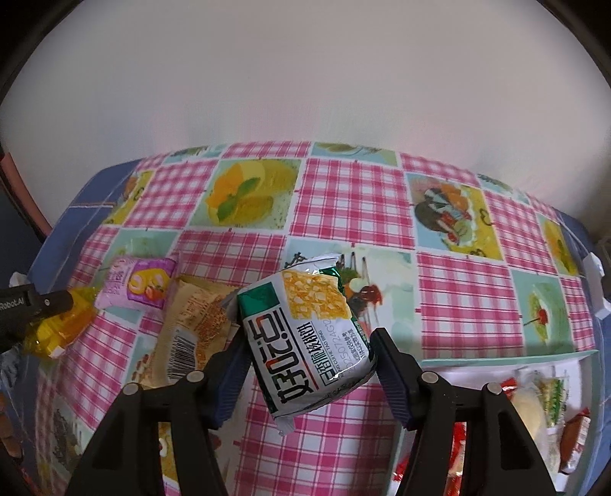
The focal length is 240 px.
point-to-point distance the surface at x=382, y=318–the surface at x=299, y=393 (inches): 4.3
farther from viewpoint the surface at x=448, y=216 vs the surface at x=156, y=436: surface at x=448, y=216
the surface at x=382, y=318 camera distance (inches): 6.9
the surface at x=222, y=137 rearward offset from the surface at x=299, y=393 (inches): 9.0
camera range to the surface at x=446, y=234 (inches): 8.6
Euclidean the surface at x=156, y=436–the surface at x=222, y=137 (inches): 15.2
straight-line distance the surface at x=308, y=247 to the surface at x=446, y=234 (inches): 5.8
